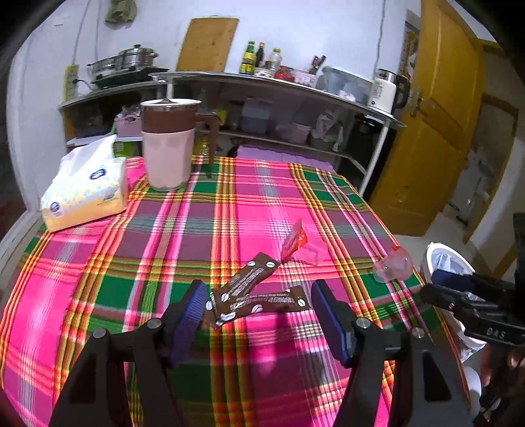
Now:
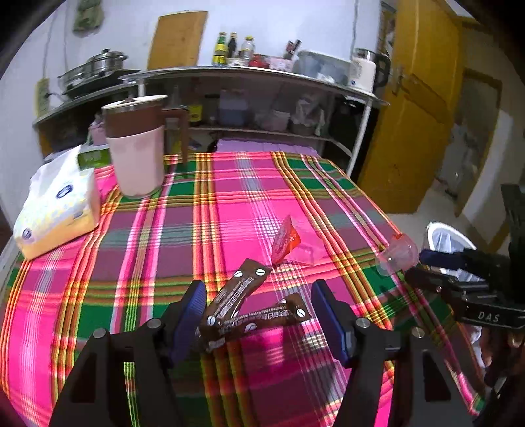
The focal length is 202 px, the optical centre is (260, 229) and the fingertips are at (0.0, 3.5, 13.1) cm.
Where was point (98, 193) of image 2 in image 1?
[126, 181]
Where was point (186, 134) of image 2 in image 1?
[214, 138]
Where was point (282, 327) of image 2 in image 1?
[284, 312]
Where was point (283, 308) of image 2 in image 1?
[287, 295]
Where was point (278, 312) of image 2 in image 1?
[282, 298]
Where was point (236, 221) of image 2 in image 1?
[252, 221]
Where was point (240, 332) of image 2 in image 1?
[247, 311]
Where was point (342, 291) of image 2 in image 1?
[341, 291]
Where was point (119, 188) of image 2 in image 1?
[147, 179]
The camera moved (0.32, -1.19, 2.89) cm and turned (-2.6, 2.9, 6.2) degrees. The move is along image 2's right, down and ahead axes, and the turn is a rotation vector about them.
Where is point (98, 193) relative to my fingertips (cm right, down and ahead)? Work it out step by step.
In image 1: (126, 181)
Lens distortion: too large to triangulate
Depth ≈ 22.1 cm
Right of the camera ≈ -23.7 cm
Down from the camera ≈ -5.3 cm
Offset = (right, down, depth) - fingertips = (-23.7, -5.3, 22.1) - (0.0, 3.5, 13.1) = (-23.7, -8.8, 9.0) cm
Would closing now pinch that exact spot? no
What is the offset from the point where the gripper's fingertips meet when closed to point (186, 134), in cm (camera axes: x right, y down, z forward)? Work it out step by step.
In image 1: (214, 138)
Lens distortion: too large to triangulate
Depth ≈ 24.6 cm
Right of the camera ≈ -10.4 cm
Down from the camera ≈ -13.3 cm
Offset = (right, down, depth) - fingertips = (-10.4, -13.3, 24.6) - (0.0, 3.5, 13.1) = (-10.4, -16.8, 11.5) cm
Would closing now pinch that exact spot? no
